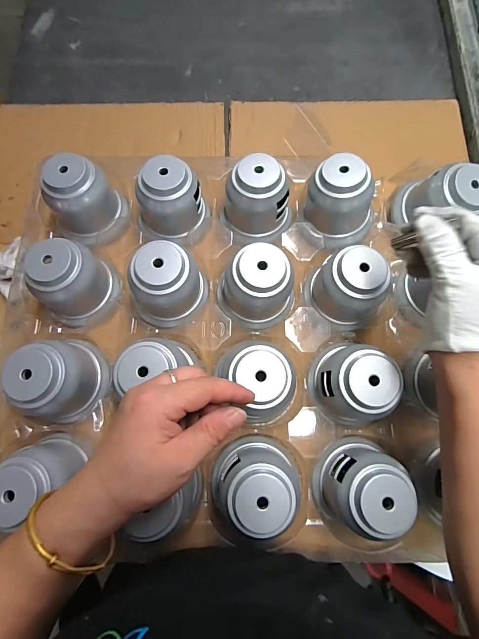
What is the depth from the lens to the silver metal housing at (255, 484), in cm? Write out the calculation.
Opposite edges: (260, 435), (260, 547)
Physical size across the line of sight ≈ 10.8 cm
Size in pixels = 547 - 435 = 112 px
Focal length ≈ 350 px
Depth = focal length * physical size / size in pixels = 350 * 10.8 / 112 = 33.8 cm
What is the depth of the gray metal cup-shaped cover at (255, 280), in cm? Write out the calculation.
Opposite edges: (255, 242), (255, 328)
Physical size across the line of sight ≈ 9.4 cm
Size in pixels = 328 - 242 = 86 px
Depth = focal length * physical size / size in pixels = 350 * 9.4 / 86 = 38.3 cm
